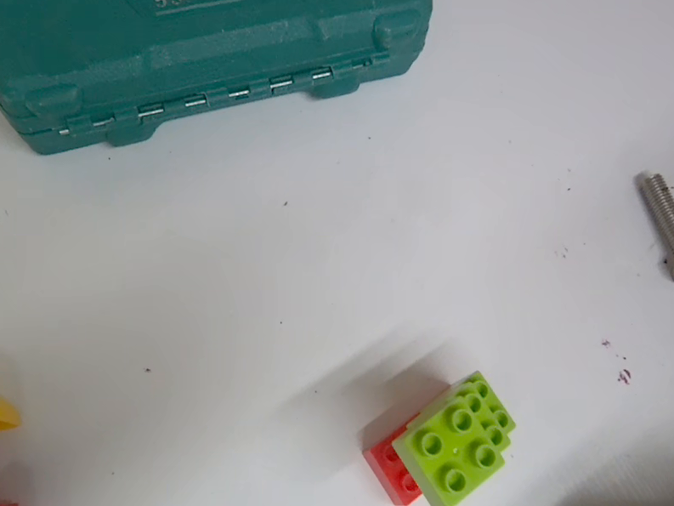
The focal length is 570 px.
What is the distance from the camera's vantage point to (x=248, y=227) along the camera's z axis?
0.32 m

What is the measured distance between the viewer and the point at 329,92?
0.35 m

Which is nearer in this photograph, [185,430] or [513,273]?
[185,430]

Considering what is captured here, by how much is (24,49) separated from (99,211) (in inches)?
3.08

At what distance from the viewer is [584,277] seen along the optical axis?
34.9cm

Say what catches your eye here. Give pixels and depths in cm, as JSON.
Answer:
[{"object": "bolt", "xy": [670, 225], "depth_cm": 36.1}]

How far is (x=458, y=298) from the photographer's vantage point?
33.0cm

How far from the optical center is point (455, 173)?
359 mm

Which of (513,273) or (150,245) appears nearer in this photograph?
(150,245)

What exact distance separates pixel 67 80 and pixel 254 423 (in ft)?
0.59

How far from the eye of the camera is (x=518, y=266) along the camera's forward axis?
0.34 meters

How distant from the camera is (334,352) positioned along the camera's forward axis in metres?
0.30

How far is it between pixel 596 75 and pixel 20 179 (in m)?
0.36

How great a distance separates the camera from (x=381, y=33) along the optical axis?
1.077 ft

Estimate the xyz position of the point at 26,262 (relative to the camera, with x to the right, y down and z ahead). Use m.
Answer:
(-0.163, 0.006, 0.295)

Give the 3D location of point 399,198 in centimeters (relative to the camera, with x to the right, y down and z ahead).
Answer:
(3.6, -2.8, 34.6)

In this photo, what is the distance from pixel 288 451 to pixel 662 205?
0.27 metres

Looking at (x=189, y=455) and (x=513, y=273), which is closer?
(x=189, y=455)
